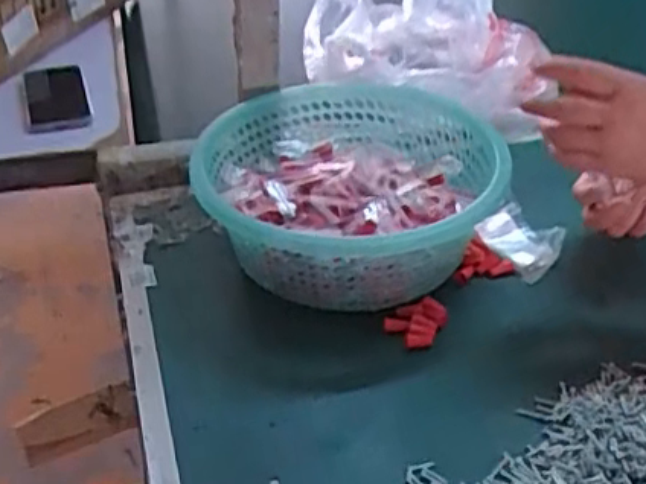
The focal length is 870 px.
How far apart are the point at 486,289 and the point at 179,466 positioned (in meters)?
0.316

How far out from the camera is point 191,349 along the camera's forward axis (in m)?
0.716

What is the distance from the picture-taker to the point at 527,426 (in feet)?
2.083

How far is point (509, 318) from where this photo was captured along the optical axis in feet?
2.399

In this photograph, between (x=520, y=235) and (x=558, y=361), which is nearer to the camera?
(x=558, y=361)

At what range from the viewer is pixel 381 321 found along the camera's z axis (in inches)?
28.61

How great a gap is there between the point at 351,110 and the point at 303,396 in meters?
0.342

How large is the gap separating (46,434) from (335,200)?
866 mm

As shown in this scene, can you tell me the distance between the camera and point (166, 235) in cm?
83.6

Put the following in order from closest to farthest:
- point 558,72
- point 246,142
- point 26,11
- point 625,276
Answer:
point 558,72, point 625,276, point 246,142, point 26,11

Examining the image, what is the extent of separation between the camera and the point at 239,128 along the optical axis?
2.771ft

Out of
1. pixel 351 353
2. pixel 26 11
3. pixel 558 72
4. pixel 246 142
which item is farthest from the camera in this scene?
pixel 26 11

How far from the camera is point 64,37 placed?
117.6 centimetres

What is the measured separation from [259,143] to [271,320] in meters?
0.209

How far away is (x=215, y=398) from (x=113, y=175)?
345 millimetres

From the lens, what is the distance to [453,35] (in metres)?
1.085

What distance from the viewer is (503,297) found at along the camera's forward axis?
0.764m

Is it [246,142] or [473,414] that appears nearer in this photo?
[473,414]

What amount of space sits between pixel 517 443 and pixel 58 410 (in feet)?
3.226

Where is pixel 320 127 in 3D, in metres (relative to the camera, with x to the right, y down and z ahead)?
(-0.002, -0.118, 0.894)

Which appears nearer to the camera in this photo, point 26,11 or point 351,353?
point 351,353

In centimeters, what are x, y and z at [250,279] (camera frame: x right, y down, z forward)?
(-6.3, 3.3, 75.6)

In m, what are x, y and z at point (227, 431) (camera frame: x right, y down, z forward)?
(-0.071, 0.141, 0.645)
